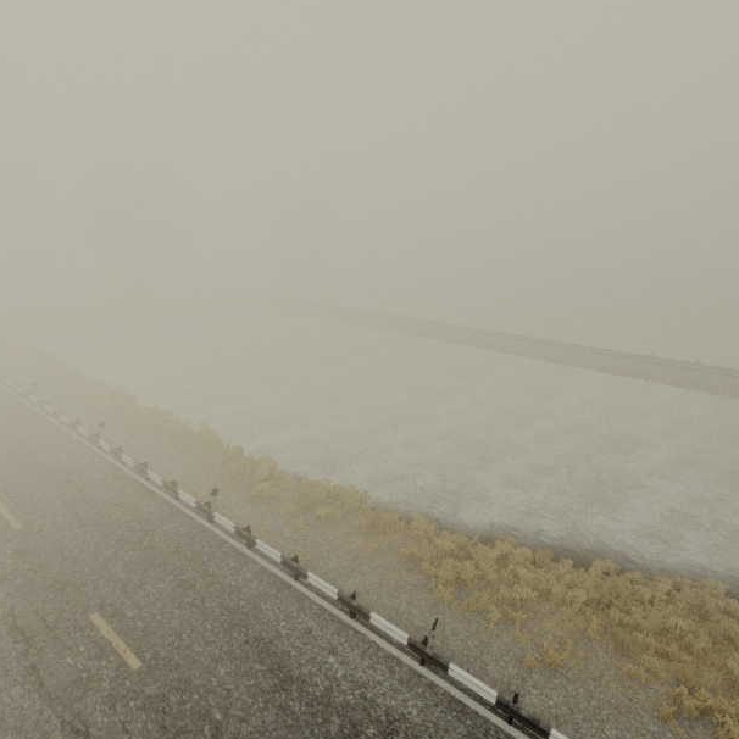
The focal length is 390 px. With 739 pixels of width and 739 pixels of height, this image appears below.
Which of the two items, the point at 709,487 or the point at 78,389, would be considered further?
the point at 78,389

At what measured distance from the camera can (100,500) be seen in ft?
45.8

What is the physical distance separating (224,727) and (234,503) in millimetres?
7428

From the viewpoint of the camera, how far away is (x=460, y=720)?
304 inches

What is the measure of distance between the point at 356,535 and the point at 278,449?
7455mm

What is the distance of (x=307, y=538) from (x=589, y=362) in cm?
2840

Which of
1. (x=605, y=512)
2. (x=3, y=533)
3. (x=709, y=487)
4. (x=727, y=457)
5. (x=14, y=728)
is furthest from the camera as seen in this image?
(x=727, y=457)

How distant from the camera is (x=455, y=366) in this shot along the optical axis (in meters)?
33.1

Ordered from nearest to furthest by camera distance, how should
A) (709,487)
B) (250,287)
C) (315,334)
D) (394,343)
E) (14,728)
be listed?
(14,728) < (709,487) < (394,343) < (315,334) < (250,287)

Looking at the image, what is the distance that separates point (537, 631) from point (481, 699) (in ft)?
8.06

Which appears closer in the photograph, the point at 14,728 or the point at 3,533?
the point at 14,728

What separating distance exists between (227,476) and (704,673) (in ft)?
50.6

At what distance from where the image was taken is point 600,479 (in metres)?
17.0

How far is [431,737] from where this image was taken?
7422mm

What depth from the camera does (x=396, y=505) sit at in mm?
14819

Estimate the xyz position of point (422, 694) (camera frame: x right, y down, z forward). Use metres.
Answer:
(1.13, 6.91, 8.16)

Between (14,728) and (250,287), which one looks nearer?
(14,728)
